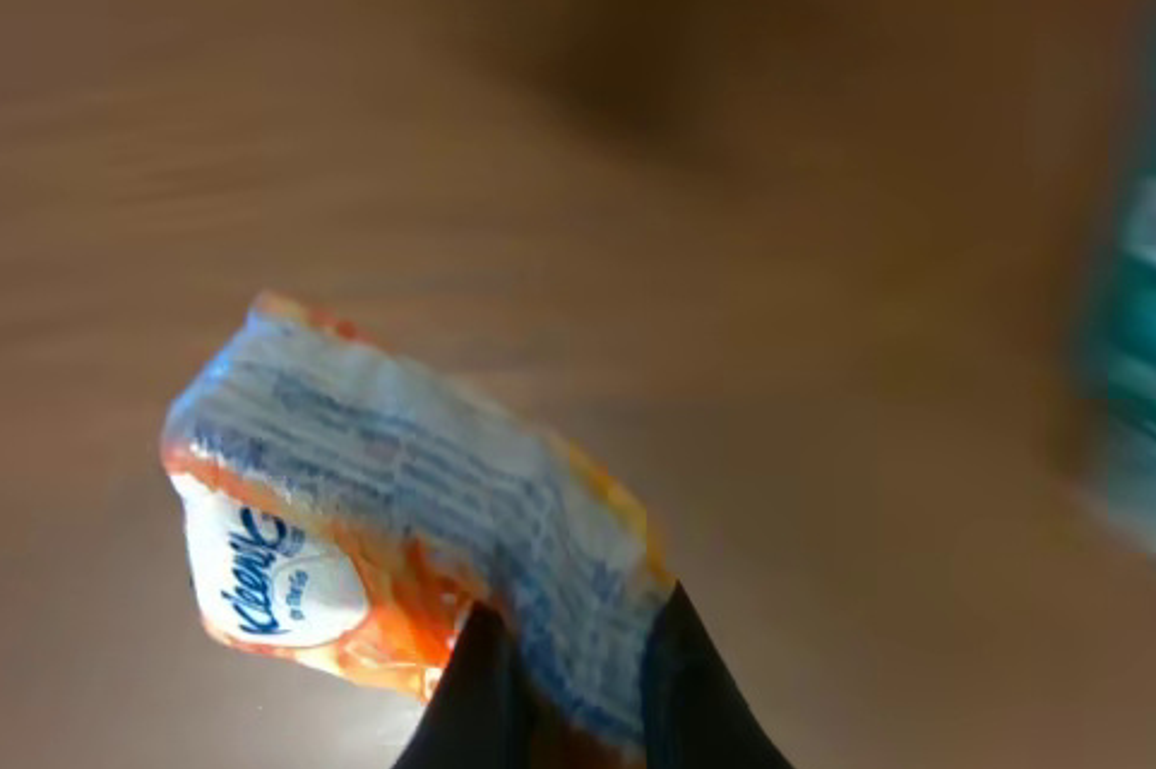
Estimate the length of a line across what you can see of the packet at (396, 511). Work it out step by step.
True size ≈ 6.0 cm
Endpoints: (162, 445), (671, 589)
Size in the image = √((671 − 162)² + (589 − 445)²) = 529 px
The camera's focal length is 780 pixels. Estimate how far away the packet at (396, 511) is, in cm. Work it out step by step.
Depth = focal length × true size / size in the image = 780 × 6.0 / 529 = 8.8 cm
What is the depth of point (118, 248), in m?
0.259
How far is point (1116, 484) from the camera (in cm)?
28.1
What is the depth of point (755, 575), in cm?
28.4
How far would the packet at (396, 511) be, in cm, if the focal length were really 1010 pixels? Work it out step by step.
Depth = focal length × true size / size in the image = 1010 × 6.0 / 529 = 11.5 cm
